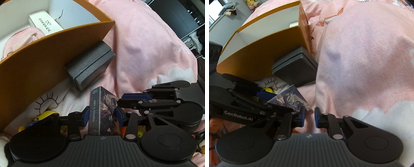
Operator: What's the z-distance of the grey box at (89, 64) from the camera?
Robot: 128 mm.
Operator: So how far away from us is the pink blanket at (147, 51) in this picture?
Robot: 170 mm.
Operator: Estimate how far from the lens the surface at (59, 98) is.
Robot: 164 mm.
